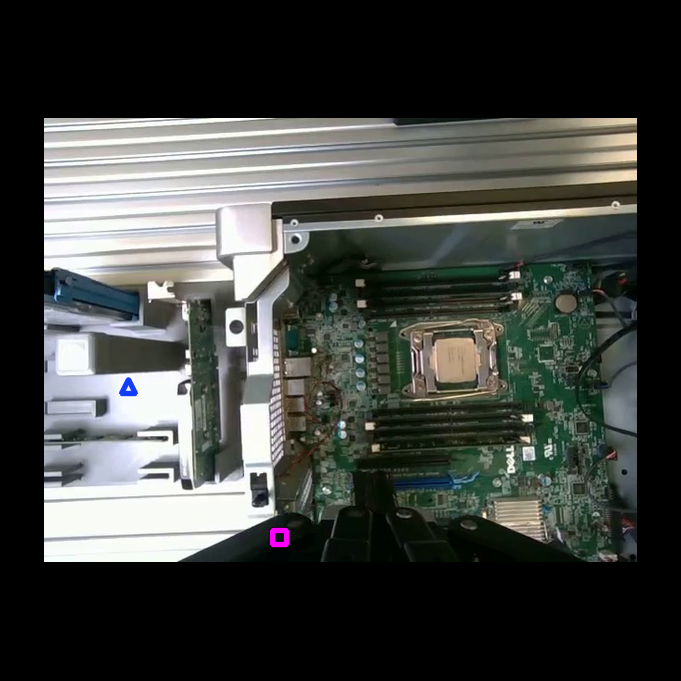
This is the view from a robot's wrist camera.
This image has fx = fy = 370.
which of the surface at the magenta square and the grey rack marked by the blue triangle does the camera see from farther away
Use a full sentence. Between the surface at the magenta square and the grey rack marked by the blue triangle, the greater distance from the camera belongs to the grey rack marked by the blue triangle.
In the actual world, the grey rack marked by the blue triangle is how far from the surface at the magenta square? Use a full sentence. Between the grey rack marked by the blue triangle and the surface at the magenta square, the distance is 13.9 inches.
